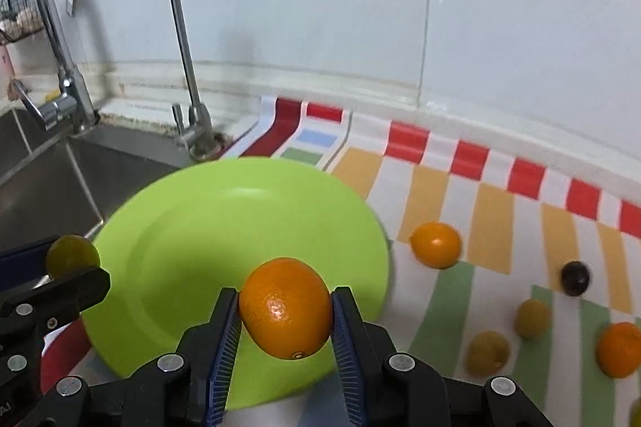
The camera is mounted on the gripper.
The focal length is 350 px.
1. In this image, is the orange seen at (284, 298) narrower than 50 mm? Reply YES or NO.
YES.
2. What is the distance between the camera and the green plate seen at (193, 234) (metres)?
0.269 m.
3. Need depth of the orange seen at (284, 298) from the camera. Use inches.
3.9 in.
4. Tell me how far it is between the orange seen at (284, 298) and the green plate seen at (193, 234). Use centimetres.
18.4 cm.
